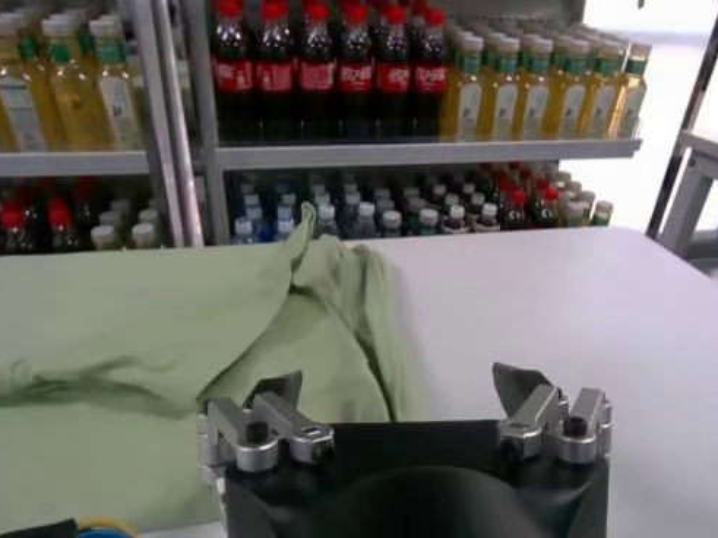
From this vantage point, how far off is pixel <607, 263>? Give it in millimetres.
Roughly 405 mm.
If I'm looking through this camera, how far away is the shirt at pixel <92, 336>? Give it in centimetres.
30.3 cm from the camera.
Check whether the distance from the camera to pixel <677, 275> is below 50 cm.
yes
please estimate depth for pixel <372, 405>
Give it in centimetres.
Approximately 25.5 cm.
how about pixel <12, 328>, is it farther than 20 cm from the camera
yes
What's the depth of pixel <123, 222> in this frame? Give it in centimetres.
The depth is 98.1 cm.
